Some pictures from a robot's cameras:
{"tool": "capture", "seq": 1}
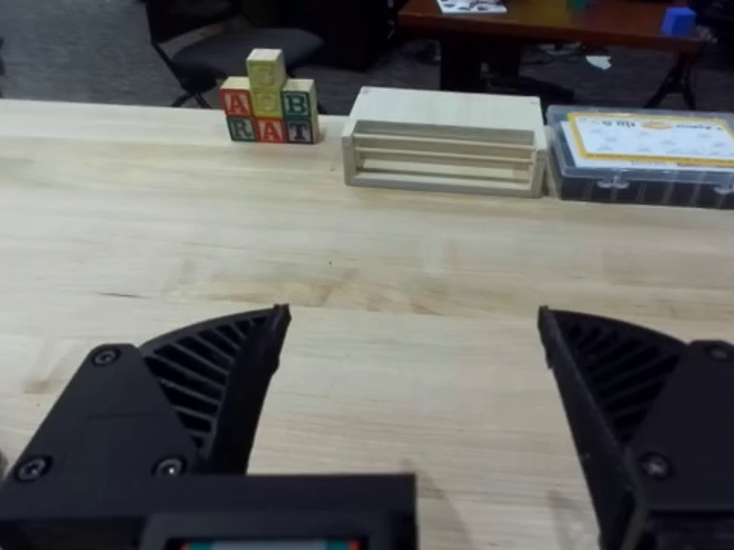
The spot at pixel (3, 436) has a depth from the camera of 345 mm.
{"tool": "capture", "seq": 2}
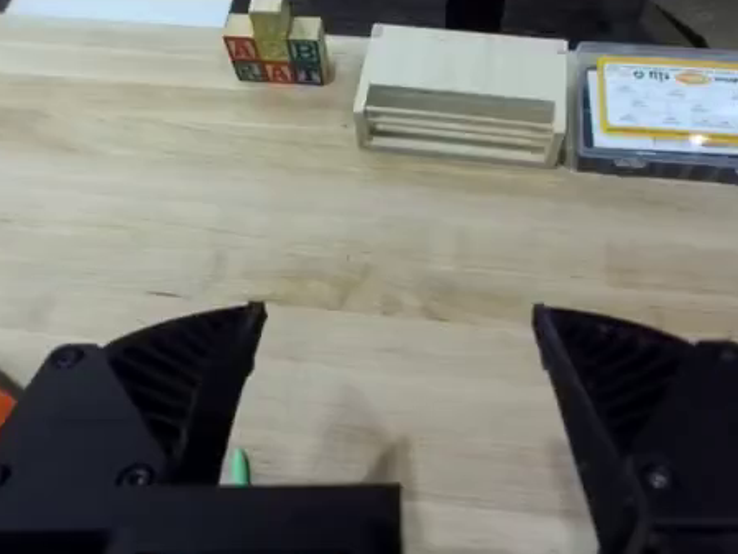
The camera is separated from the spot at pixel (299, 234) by 536 mm.
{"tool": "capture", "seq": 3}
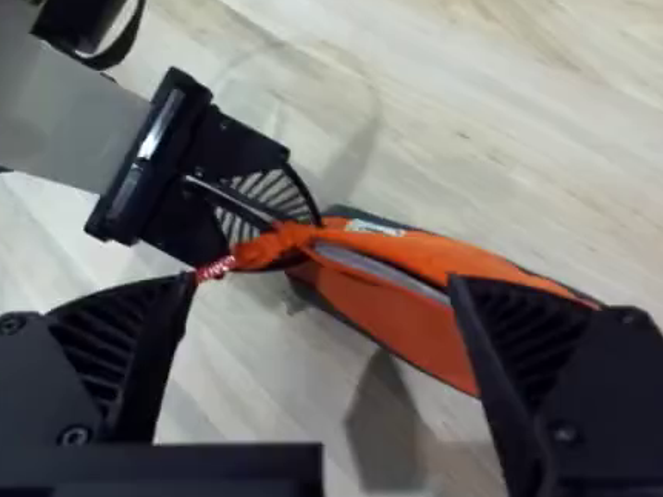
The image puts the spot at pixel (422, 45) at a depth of 458 mm.
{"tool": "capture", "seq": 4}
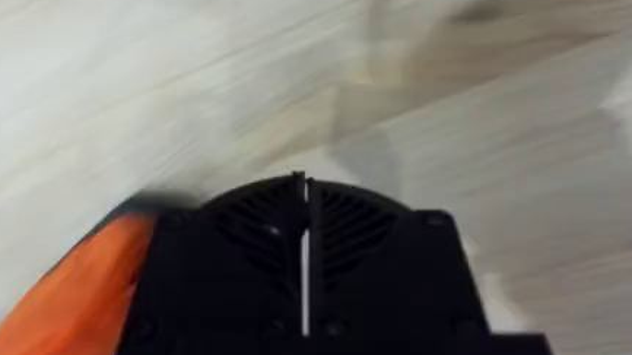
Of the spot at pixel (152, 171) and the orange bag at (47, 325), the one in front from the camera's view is the orange bag at (47, 325).
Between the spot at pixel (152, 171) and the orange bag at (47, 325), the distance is 99 mm.
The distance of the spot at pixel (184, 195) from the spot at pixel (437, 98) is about 157 mm.
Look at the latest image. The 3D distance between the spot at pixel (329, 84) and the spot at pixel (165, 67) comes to 97 mm.
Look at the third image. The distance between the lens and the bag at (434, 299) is 312 mm.
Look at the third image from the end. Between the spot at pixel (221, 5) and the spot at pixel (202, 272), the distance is 752 mm.
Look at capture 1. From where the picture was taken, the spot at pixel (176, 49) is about 2223 mm away.
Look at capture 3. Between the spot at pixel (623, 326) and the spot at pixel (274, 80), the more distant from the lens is the spot at pixel (274, 80).
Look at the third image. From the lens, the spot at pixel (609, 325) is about 140 mm away.
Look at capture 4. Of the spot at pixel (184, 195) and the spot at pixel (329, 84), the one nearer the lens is the spot at pixel (329, 84).
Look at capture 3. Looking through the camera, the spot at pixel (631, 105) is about 389 mm away.
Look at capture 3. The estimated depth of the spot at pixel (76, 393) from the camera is 120 mm.
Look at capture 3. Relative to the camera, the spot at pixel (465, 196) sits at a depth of 410 mm.
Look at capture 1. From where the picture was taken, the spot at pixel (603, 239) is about 464 mm away.
